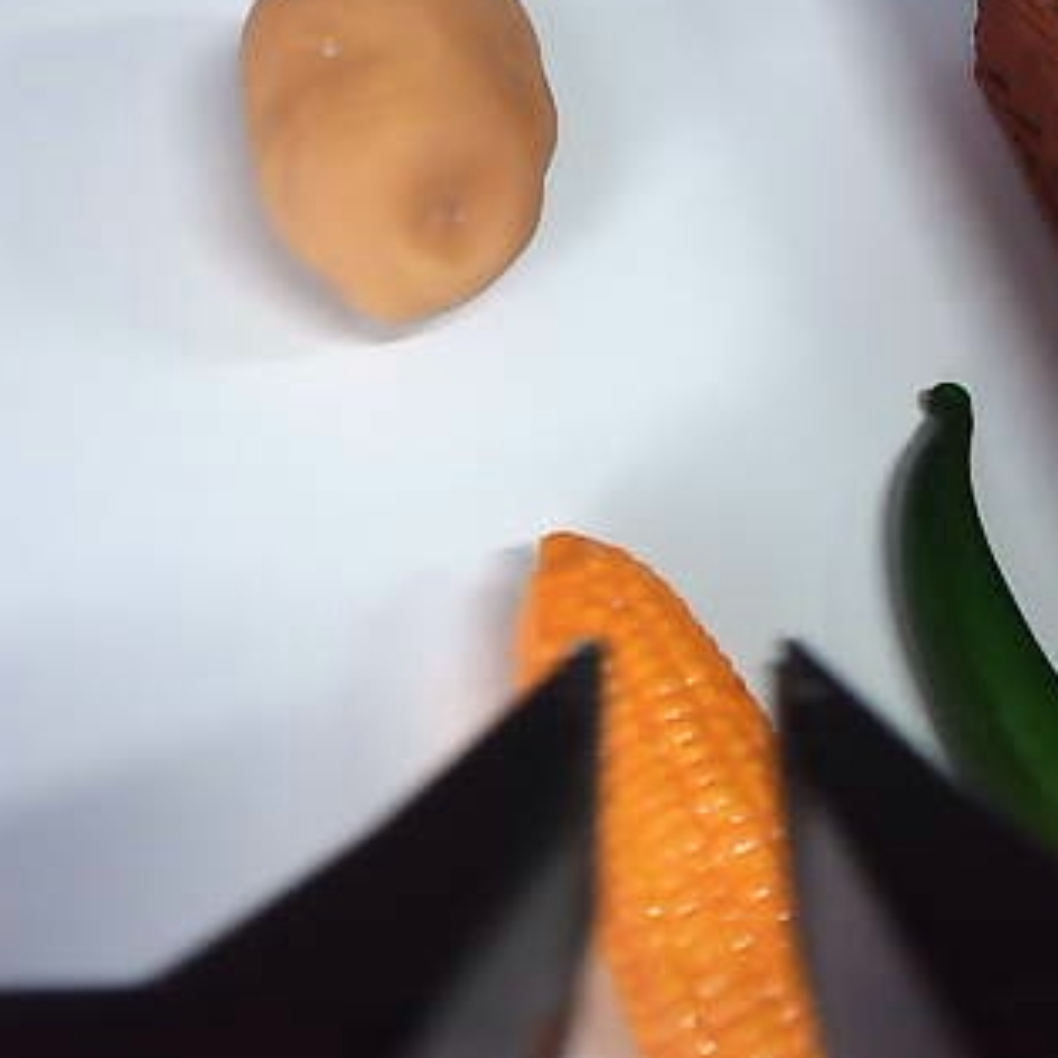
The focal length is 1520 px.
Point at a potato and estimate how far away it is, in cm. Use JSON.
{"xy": [398, 119], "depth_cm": 29.9}
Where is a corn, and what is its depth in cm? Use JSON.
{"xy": [686, 888], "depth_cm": 24.6}
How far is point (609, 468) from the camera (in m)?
0.349
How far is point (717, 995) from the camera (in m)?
0.241
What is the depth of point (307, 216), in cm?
30.8
